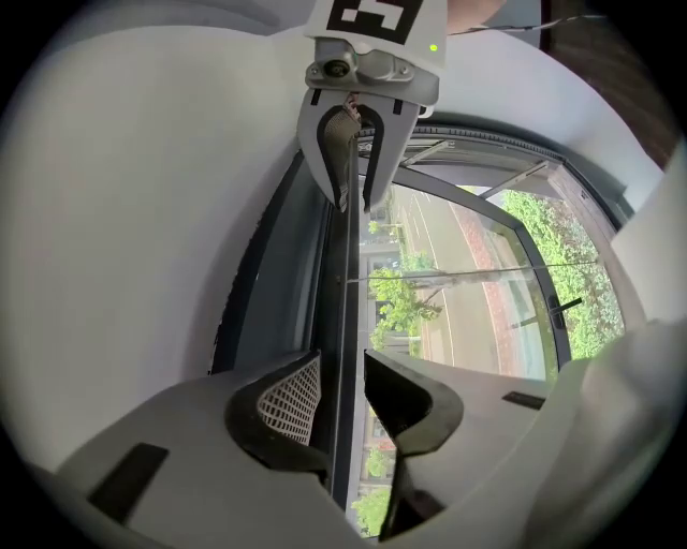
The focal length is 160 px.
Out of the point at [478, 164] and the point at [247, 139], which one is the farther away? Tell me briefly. It would be the point at [478, 164].
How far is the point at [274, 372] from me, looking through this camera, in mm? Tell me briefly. 63 mm from the camera.
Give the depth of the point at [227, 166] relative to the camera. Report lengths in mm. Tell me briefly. Around 93 mm.
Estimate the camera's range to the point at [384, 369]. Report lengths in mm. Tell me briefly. Close to 76 mm.
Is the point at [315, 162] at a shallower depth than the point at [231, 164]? No.
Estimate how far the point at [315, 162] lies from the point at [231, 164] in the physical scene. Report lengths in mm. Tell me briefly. Approximately 71 mm.
